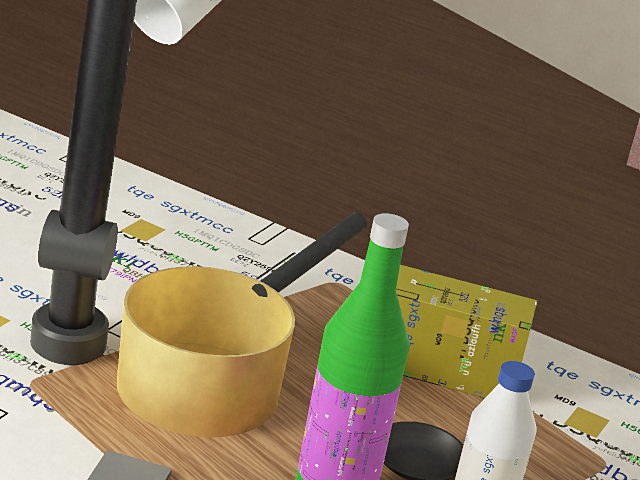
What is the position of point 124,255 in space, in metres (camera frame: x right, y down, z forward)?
(-0.226, 0.018, 1.779)

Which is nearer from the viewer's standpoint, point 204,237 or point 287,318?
point 287,318

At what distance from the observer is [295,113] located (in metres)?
3.752

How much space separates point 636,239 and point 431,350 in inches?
75.34

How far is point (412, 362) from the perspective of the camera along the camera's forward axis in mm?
1636

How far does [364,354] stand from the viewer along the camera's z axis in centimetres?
130.9

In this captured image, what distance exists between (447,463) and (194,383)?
263mm

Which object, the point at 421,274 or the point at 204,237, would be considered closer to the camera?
the point at 421,274

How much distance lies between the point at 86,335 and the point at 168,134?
2006 millimetres

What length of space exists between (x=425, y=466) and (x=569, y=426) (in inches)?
7.76

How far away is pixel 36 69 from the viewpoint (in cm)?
373.1

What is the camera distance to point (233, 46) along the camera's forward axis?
4.078 m

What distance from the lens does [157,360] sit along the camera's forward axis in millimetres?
1461

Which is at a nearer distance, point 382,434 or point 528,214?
point 382,434

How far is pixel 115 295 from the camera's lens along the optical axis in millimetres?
1698

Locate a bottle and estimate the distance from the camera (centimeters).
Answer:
[501, 429], 133.9 centimeters

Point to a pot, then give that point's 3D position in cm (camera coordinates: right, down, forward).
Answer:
(212, 328), at (-11.3, 9.3, 162.1)

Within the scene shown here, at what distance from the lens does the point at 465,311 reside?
159.9 centimetres

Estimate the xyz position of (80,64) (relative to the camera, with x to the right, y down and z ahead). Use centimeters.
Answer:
(-22.8, -16.7, 146.5)
